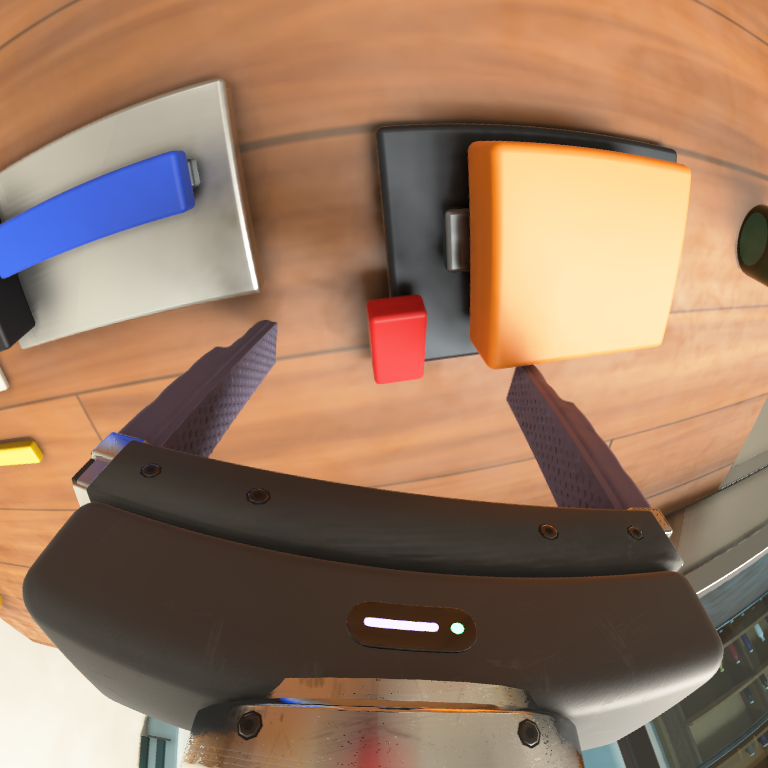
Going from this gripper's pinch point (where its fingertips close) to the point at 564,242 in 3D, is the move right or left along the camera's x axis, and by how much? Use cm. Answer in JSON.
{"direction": "right", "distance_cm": 7.5}

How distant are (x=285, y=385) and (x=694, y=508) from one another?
1.974 ft

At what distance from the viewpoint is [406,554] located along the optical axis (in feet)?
0.21

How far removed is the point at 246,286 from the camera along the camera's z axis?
0.20 m

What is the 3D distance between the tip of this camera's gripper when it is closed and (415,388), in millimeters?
66

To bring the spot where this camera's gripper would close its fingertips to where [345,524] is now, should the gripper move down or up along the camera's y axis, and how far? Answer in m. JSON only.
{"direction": "down", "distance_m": 0.038}

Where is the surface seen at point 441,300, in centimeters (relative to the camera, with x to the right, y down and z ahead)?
(3.3, -4.8, 22.1)

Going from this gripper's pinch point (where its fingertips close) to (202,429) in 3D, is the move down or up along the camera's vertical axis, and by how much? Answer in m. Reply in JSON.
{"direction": "down", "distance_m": 0.027}

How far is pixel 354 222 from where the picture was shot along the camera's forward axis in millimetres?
204

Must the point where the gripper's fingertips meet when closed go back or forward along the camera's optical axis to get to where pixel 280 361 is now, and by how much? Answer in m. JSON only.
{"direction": "forward", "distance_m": 0.037}

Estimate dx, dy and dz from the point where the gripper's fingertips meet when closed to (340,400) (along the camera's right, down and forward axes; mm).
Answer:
(-36, 23, 60)

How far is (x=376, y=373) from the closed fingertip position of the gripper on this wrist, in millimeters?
24

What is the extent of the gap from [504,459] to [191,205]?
0.965 ft

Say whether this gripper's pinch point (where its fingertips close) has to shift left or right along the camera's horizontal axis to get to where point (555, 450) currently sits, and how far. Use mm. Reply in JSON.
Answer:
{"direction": "right", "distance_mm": 61}

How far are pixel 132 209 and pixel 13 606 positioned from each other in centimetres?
87.8

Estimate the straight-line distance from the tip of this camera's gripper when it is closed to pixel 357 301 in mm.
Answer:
48

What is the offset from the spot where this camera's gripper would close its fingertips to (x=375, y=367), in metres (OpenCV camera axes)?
(-0.011, 0.003, 0.016)

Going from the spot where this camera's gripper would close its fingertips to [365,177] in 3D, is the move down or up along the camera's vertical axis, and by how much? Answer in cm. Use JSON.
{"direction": "up", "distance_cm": 9.8}

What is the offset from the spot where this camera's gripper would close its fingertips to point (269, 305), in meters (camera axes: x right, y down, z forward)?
(-0.074, -0.034, 0.016)

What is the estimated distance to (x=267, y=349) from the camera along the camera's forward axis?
19.0cm
